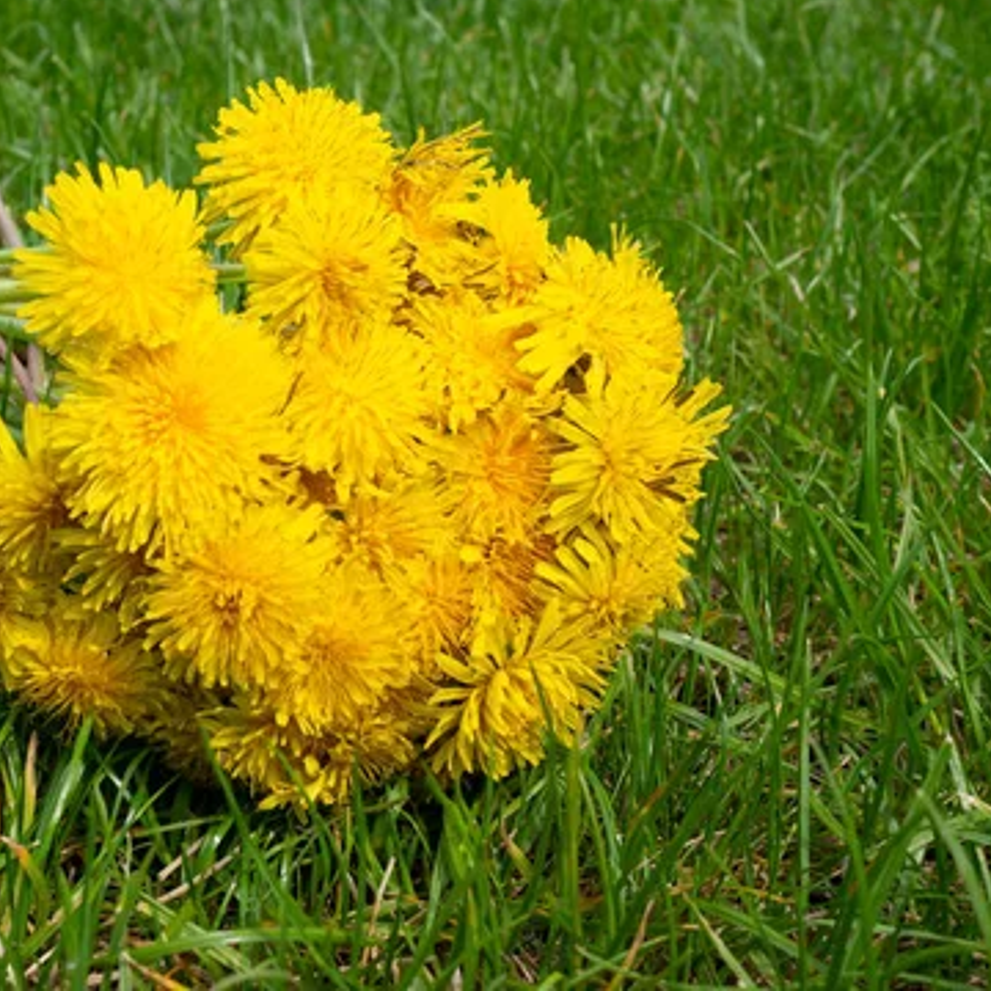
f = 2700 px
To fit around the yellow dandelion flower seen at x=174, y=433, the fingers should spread 45 mm.
